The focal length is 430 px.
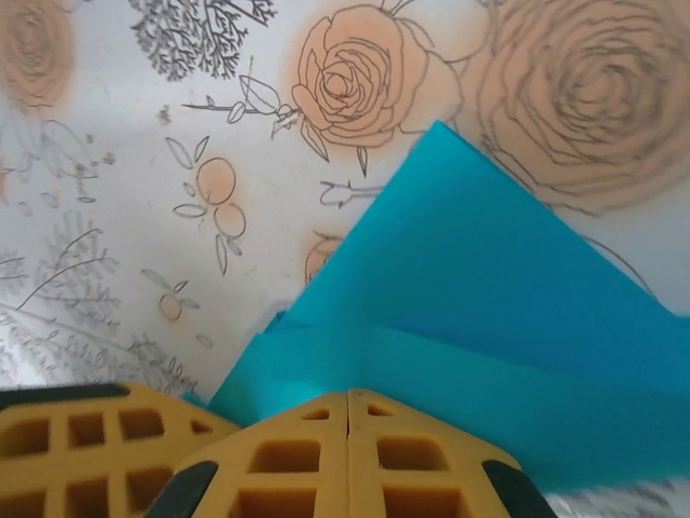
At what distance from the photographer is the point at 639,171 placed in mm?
66

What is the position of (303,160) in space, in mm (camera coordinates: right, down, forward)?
(-9, -21, 92)

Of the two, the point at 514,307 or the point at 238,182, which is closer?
the point at 514,307

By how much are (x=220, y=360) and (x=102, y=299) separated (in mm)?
50

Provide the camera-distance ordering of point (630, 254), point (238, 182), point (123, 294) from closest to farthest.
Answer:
point (630, 254) < point (238, 182) < point (123, 294)

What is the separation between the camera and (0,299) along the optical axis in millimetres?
166

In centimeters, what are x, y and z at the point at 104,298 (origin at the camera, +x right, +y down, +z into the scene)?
(-7.8, 1.3, 13.6)

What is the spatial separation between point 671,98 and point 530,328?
0.136 ft

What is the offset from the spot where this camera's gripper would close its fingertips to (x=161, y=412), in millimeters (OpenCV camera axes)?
(-49, 6, 16)

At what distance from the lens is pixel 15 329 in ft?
0.55

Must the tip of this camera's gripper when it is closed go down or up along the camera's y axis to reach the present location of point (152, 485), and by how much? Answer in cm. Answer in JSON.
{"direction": "down", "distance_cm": 1.8}

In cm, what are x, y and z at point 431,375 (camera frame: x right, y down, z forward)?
(1.7, 2.3, 8.2)

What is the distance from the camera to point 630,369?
0.224 ft

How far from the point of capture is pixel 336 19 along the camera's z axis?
8.1 centimetres

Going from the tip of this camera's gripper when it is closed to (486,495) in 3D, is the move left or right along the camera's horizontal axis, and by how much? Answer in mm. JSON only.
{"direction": "right", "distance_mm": 18}

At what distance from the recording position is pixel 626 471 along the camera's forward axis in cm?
7.1

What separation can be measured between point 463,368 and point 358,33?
0.07 m

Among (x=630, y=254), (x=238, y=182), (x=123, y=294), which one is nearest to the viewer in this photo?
(x=630, y=254)

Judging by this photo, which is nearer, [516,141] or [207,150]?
[516,141]

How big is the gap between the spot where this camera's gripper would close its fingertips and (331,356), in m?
0.01

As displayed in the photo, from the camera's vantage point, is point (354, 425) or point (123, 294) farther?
point (123, 294)

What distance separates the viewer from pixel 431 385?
0.270 ft

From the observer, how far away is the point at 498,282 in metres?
0.08

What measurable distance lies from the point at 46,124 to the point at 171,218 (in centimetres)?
5.5

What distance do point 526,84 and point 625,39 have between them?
0.047ft

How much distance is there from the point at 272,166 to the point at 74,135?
2.77 inches

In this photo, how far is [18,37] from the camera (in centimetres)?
12.4
